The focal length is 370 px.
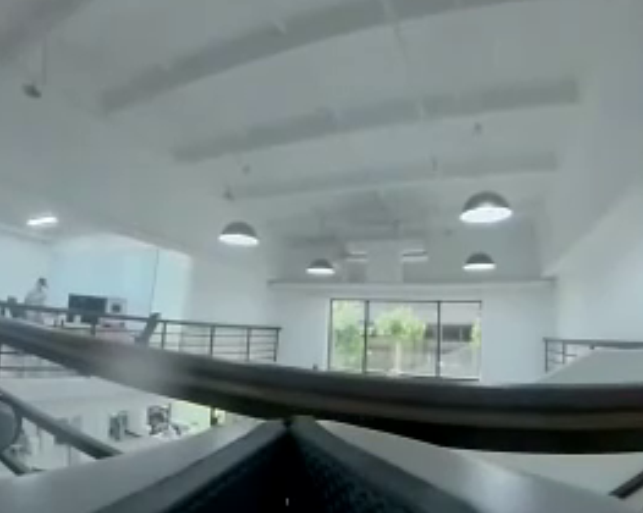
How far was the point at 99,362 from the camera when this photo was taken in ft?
2.20

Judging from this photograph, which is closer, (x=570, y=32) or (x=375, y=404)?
(x=375, y=404)

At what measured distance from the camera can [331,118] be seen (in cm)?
461.2

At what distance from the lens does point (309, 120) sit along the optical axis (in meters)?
4.72

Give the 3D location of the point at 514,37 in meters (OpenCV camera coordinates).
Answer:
(1.860, -2.035, 3.004)

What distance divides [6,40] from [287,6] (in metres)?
2.97

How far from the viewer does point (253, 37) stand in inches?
129.13

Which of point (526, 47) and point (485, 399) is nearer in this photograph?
point (485, 399)

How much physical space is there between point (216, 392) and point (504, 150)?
5350 mm

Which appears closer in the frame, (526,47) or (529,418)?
(529,418)

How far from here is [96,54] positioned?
327.4 cm

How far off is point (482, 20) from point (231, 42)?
2413mm

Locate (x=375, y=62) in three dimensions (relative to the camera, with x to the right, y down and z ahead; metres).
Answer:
(0.585, -2.014, 3.570)

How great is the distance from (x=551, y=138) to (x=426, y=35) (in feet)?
8.13

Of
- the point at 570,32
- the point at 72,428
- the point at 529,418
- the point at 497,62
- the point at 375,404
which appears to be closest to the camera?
the point at 529,418

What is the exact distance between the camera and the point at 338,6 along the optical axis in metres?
2.89

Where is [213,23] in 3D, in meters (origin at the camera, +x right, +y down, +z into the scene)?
(-0.989, -2.213, 3.038)

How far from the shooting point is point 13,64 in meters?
3.03

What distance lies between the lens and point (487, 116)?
13.500 feet

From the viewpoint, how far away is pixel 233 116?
15.101 feet

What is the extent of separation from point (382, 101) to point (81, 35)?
344.0 centimetres

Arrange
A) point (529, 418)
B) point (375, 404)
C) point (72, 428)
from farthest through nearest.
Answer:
point (72, 428), point (375, 404), point (529, 418)

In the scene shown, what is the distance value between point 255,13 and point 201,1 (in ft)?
1.64
